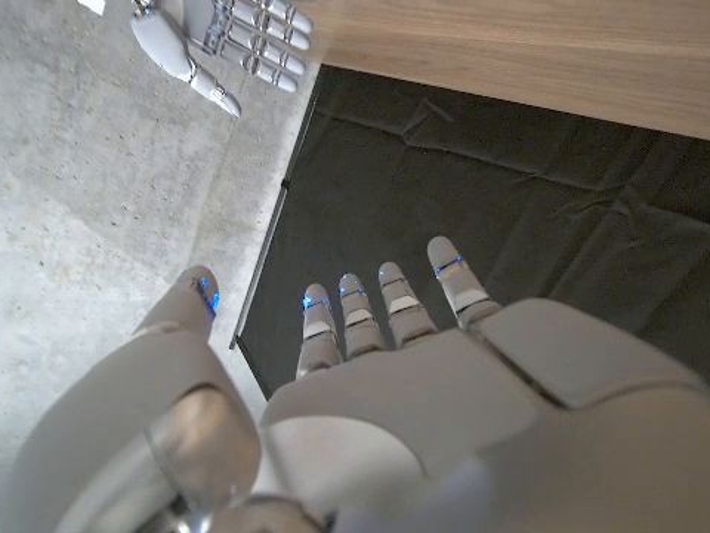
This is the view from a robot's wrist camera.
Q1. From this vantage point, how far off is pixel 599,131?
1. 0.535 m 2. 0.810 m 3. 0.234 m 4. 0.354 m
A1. 1

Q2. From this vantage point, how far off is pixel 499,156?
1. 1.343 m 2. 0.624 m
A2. 2

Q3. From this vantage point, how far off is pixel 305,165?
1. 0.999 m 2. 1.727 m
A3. 1

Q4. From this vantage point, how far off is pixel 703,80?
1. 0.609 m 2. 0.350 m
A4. 2

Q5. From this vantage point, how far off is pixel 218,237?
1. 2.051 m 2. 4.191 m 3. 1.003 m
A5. 3

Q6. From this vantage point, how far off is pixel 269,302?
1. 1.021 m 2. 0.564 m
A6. 1

